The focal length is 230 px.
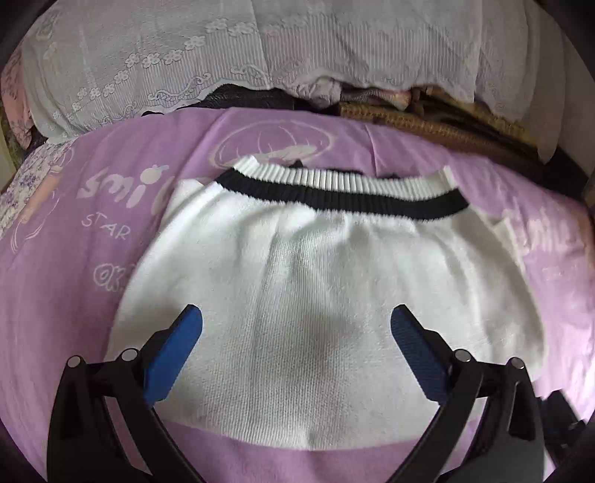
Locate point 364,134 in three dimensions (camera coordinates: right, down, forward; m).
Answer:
(0.097, -0.154, 0.285)

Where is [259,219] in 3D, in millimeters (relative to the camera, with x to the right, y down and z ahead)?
(-32, -21, 196)

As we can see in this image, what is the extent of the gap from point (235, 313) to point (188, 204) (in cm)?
10.9

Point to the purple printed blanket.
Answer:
(74, 282)

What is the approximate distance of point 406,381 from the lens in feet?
0.367

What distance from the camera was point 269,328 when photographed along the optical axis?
0.431 ft

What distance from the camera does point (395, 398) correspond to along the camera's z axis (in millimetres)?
106

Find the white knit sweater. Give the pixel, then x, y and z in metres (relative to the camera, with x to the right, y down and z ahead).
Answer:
(316, 297), at (0.014, 0.035, 0.148)

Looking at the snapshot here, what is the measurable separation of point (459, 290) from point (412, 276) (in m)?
0.050

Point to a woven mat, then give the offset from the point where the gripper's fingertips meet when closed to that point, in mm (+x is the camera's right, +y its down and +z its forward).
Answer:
[427, 123], offset (292, -302, 263)

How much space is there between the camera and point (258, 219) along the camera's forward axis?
0.646 ft

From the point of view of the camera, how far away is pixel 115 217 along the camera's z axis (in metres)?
0.201

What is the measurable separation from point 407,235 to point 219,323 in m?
0.168

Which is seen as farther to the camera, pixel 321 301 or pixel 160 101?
pixel 160 101

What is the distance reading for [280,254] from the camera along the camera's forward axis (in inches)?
6.83

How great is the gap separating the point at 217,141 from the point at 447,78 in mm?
456

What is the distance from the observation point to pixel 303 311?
141mm

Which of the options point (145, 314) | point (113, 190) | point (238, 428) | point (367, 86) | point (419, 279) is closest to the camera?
point (238, 428)

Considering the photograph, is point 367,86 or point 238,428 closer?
point 238,428

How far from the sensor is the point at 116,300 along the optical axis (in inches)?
5.65
